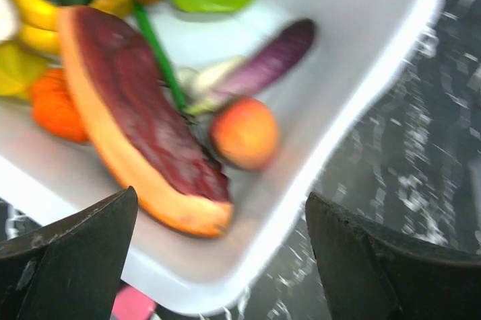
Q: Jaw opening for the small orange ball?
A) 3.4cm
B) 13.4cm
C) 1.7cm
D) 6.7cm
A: D
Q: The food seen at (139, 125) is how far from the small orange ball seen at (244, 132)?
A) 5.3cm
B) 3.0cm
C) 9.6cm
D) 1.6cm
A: C
